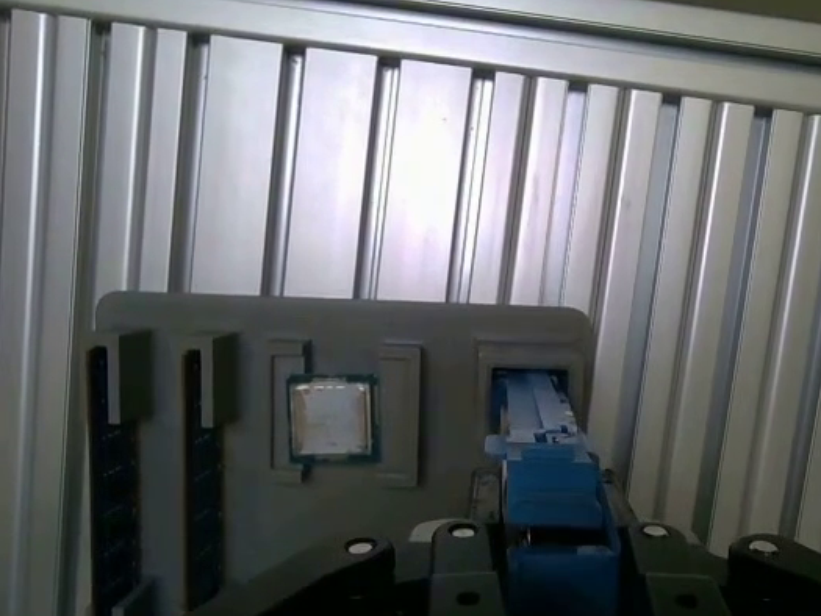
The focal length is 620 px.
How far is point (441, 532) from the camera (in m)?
0.117
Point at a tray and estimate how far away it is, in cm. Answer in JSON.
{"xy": [419, 329], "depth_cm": 25.6}
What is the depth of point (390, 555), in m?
0.107
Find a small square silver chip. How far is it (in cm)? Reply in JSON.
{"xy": [332, 416], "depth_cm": 24.8}
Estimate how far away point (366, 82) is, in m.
0.254
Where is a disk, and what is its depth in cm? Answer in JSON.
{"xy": [535, 402], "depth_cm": 19.7}
